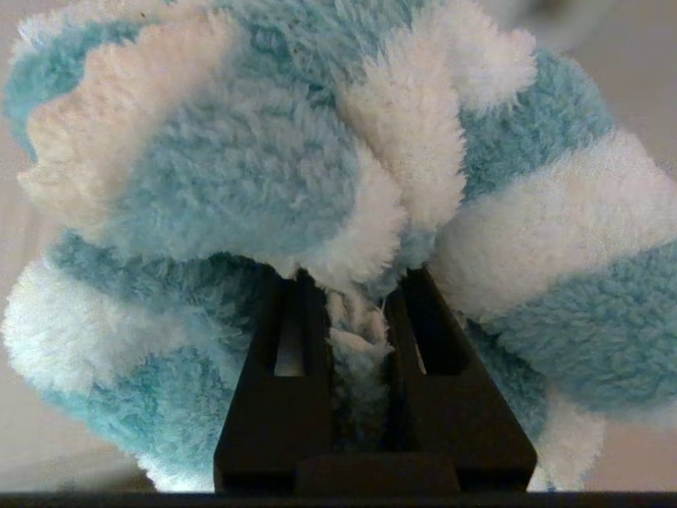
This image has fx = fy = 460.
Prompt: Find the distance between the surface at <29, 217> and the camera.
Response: ~31.3 centimeters

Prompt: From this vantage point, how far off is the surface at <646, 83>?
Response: ~30.4 centimeters

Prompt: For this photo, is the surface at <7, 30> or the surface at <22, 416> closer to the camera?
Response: the surface at <22, 416>

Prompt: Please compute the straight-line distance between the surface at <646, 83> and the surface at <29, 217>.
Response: ~43.0 centimeters

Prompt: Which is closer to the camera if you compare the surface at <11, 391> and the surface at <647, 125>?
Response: the surface at <11, 391>

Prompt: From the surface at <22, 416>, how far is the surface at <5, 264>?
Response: ~10.5 centimeters

